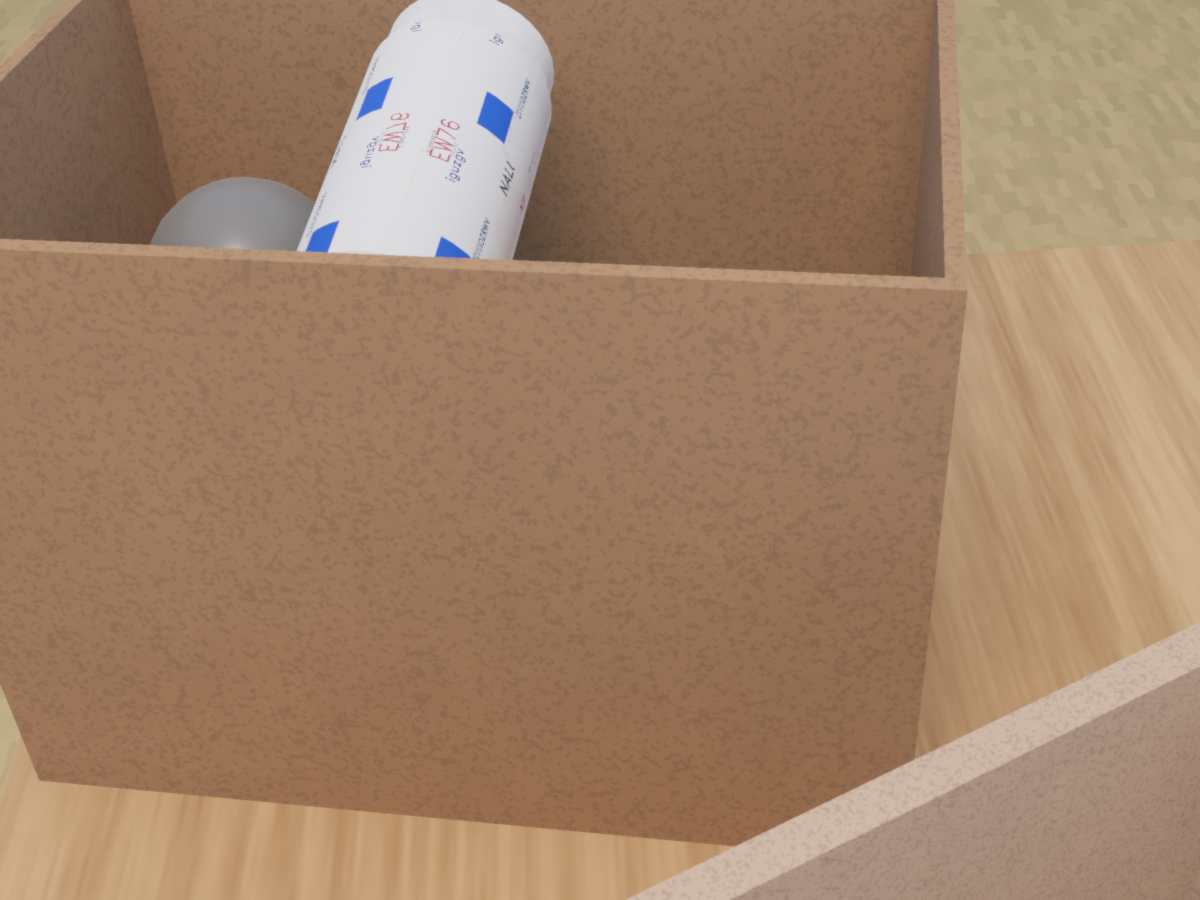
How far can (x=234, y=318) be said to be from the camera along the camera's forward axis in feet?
1.387

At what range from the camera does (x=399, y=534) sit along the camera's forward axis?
1.519 ft

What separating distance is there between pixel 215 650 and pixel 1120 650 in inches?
12.76

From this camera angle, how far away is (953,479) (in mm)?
670

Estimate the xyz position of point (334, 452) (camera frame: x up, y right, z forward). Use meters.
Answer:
(-0.001, -0.074, 0.447)

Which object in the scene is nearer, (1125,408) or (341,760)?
(341,760)

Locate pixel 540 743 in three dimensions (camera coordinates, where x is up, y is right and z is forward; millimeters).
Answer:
(-94, -19, 511)

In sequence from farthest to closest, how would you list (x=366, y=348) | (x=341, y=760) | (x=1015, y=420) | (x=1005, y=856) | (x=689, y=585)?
(x=1015, y=420) > (x=341, y=760) > (x=689, y=585) > (x=366, y=348) > (x=1005, y=856)

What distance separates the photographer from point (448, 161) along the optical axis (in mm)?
469

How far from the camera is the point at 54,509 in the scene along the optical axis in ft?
1.569

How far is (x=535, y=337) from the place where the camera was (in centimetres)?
41.2

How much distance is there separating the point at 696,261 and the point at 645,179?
40 mm

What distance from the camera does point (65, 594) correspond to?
0.501 meters

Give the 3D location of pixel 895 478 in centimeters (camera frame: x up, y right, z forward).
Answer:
(-0.8, 7.8, 42.2)

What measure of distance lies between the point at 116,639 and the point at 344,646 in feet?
0.251

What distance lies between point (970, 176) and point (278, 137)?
82.80 inches

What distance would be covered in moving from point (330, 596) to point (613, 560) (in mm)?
90

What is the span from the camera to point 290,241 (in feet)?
1.663

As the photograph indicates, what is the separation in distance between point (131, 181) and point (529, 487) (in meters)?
0.245

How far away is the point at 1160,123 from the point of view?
2674mm

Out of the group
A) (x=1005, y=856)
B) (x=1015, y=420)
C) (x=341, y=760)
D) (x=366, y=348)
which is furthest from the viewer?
(x=1015, y=420)

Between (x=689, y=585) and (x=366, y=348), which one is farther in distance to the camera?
(x=689, y=585)
